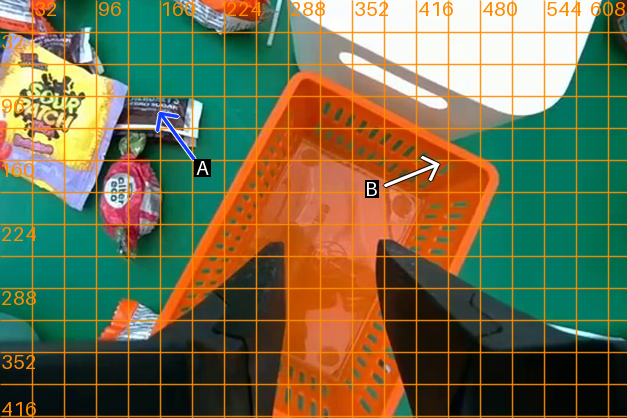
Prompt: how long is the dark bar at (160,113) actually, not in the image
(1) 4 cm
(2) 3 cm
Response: (1) 4 cm

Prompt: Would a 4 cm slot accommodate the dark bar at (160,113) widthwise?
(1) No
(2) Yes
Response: (2) Yes

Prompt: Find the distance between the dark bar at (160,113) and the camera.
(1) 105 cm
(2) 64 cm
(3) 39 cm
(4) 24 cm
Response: (4) 24 cm

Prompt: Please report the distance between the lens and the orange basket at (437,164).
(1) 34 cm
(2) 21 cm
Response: (2) 21 cm

